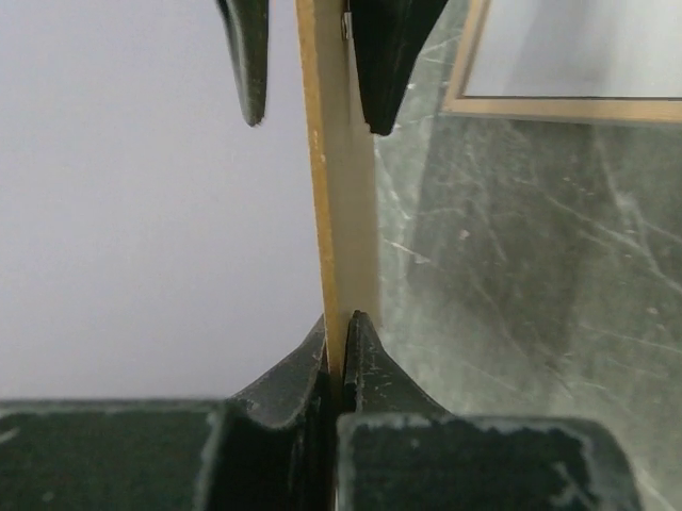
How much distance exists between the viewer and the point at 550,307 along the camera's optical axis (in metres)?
0.423

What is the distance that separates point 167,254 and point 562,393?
0.526 metres

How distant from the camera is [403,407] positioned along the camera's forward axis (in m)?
0.077

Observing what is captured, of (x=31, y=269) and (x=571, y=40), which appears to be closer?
(x=571, y=40)

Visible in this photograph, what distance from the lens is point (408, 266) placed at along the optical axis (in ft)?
2.001

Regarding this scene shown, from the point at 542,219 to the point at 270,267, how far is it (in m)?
0.429

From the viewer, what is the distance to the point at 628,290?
1.194 feet

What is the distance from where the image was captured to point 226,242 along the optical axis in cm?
69.1

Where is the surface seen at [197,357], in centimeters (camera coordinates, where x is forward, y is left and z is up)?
(72.1, 22.0, -15.7)

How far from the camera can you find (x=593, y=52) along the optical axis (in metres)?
0.413

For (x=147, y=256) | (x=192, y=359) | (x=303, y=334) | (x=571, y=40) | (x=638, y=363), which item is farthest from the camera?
(x=303, y=334)

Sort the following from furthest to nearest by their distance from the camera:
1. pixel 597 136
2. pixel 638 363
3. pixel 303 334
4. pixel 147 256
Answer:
pixel 303 334
pixel 147 256
pixel 597 136
pixel 638 363

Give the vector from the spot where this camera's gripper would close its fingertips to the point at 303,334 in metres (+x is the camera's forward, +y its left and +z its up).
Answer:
(0.645, 0.067, -0.118)

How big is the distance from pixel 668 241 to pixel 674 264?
1.9 cm

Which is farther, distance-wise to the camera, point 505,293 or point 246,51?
point 505,293

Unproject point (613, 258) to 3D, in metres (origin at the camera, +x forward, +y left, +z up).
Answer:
(0.377, -0.233, -0.002)

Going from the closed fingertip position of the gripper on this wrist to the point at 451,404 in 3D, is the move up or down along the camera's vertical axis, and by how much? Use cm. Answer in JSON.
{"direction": "down", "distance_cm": 15.1}

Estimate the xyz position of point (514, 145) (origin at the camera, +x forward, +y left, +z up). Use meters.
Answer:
(0.482, -0.186, 0.118)

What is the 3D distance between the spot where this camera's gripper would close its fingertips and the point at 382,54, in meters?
0.088

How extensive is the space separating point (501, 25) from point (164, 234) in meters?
0.504

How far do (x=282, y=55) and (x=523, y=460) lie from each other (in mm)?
697

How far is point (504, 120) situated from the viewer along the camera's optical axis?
497 millimetres

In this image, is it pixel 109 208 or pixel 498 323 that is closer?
pixel 498 323

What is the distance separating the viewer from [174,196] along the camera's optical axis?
2.104ft

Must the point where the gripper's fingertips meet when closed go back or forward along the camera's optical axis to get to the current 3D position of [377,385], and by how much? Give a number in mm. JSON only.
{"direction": "back", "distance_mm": 65}

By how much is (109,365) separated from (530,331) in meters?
0.567

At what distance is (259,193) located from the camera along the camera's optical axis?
27.31 inches
